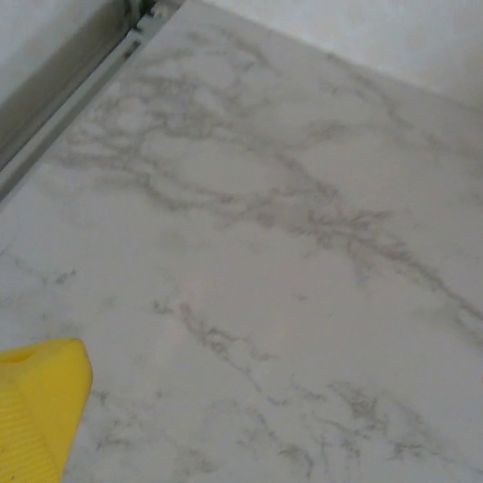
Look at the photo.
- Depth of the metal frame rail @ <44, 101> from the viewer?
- 38 cm
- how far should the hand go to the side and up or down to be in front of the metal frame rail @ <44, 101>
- 24 cm to the left; 0 cm up
